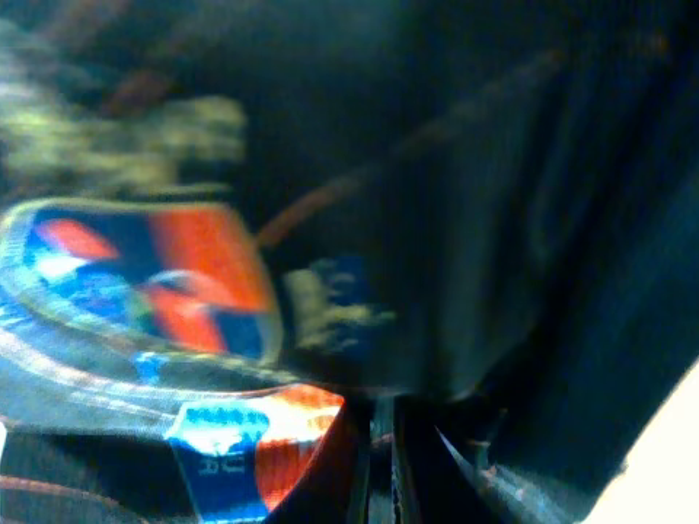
**Question:** camera to point (326, 90) distance pls
[inches]
**Answer:** 2.8 inches

**Question:** Now find how far point (194, 210) is from point (408, 188). [inches]
**Answer:** 1.5 inches

**Question:** Less than 6.8 inches between the lens and point (194, 210)? (yes/no)
**Answer:** yes

**Question:** what's the real distance point (437, 162) to point (326, 90)
[inches]
**Answer:** 0.8 inches

**Question:** camera to point (0, 197) distance pls
[inches]
**Answer:** 3.3 inches

**Question:** Between point (408, 188) and point (481, 403), which is at greater depth?
**Answer:** point (481, 403)

**Question:** Can you tell if point (437, 162) is closer to the camera than point (443, 342)? (yes/no)
**Answer:** yes

